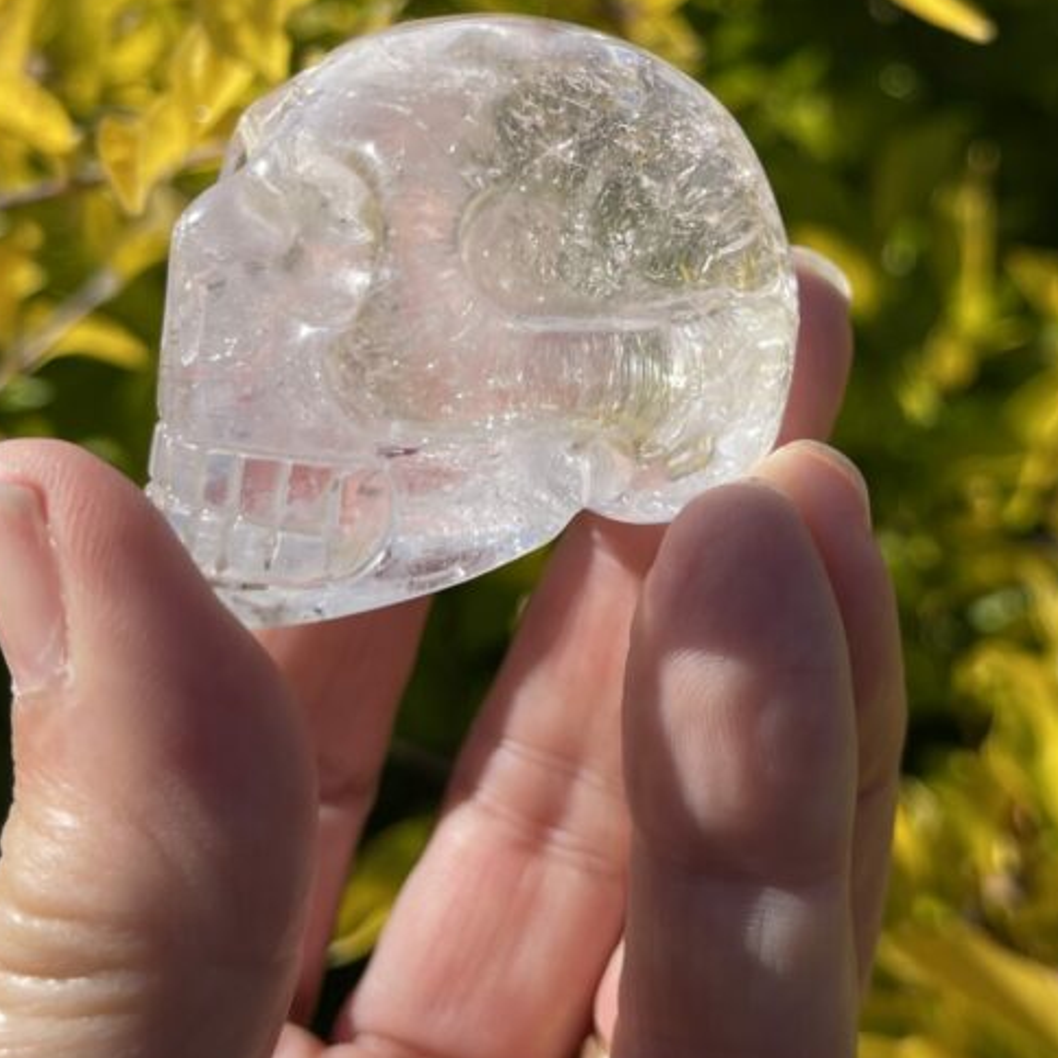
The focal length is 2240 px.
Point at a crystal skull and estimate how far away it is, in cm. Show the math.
Location: (464, 315)
Opposite edges: (154, 499), (748, 145)
Apparent size = √((748 − 154)² + (499 − 145)²) = 691 px
Real size ≈ 4.9 cm
Distance from the camera = focal length × real size / apparent size = 2240 × 4.9 / 691 = 15.9 cm
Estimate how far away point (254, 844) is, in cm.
13.0
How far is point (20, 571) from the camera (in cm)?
13.0
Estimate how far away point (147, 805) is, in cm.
12.8
